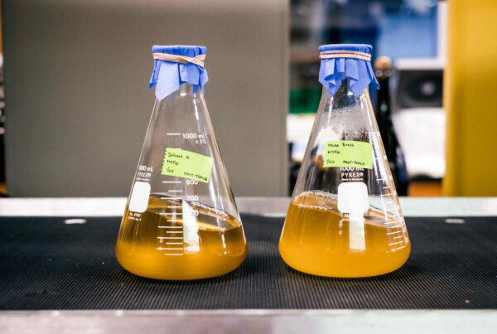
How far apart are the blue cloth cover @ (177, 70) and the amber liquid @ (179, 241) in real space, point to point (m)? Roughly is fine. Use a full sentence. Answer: The blue cloth cover @ (177, 70) and the amber liquid @ (179, 241) sit about 0.16 m from each other.
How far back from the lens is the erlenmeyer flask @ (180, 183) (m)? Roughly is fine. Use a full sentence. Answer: Relative to the camera, the erlenmeyer flask @ (180, 183) sits at a depth of 0.67 m.
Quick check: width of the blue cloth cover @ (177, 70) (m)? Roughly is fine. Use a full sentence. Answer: The real width of the blue cloth cover @ (177, 70) is roughly 0.06 m.
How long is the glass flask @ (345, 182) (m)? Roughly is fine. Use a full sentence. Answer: The length of the glass flask @ (345, 182) is about 0.23 m.
